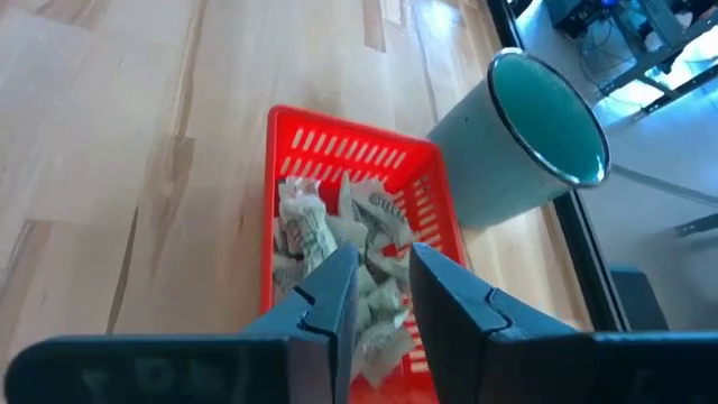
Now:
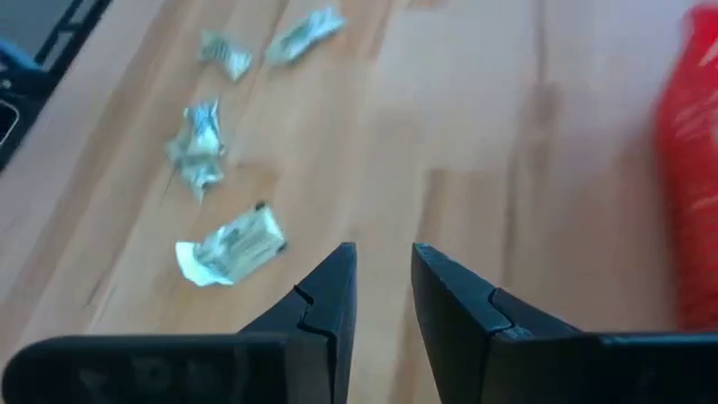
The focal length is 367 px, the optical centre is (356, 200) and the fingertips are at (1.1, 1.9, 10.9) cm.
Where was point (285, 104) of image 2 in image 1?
out of view
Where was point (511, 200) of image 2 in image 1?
[129, 251]
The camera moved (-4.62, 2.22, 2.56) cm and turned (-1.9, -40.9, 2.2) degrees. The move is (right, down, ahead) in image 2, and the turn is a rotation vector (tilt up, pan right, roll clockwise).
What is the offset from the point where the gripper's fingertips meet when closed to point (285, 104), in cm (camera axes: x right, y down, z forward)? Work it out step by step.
Match in image 1: out of view, so can't triangulate
Depth ≈ 24.6 cm
Right of the camera = (x − centre x) × depth / focal length = (285 − 356) × 24.6 / 367 = -4.8 cm
Down from the camera = (y − centre y) × depth / focal length = (104 − 200) × 24.6 / 367 = -6.4 cm
Offset = (right, down, depth) − fingertips = (-4.8, -6.4, 24.6) − (1.1, 1.9, 10.9) = (-5.9, -8.3, 13.7) cm
Between the fingers? no
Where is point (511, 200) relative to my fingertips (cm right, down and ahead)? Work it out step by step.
Match in image 1: (129, 251)
Lens distortion: small
With the camera's turn undone = (129, 251) rotated by (1.9, 40.9, -2.2) degrees = (417, 235)
Shift in x = 417 − 511 = -94 px
Pixels from centre = 417 − 356 = 61 px
Depth = (focal length × move right − pixels from centre × move ahead) / shift = (367 × (-4.62) − 61 × 2.56) / (-94) = (-1695.54 − 156.16) / (-94) = -1851.7 / (-94) = 19.7 cm
Right of the camera = (x − centre x) × depth / focal length = (511 − 356) × 19.7 / 367 = 8.3 cm
Down from the camera = (y − centre y) × depth / focal length = (200 − 200) × 19.7 / 367 = 0.0 cm
Offset = (right, down, depth) − fingertips = (8.3, 0.0, 19.7) − (1.1, 1.9, 10.9) = (7.2, -1.9, 8.8) cm
Between the fingers? no
